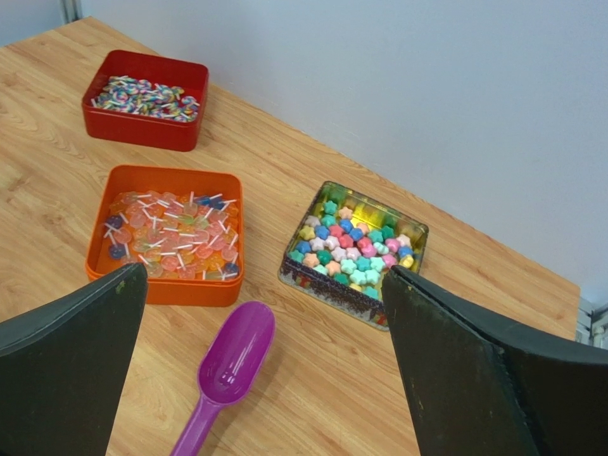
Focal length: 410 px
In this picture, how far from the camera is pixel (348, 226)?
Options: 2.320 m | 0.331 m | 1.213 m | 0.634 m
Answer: 0.634 m
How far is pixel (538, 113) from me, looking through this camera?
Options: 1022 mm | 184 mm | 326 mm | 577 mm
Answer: 577 mm
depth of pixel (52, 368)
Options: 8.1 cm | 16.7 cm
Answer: 8.1 cm
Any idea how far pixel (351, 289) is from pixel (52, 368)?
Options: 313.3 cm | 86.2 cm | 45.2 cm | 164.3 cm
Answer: 45.2 cm
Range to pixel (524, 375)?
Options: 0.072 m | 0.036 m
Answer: 0.072 m
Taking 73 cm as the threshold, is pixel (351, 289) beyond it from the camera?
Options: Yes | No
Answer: No
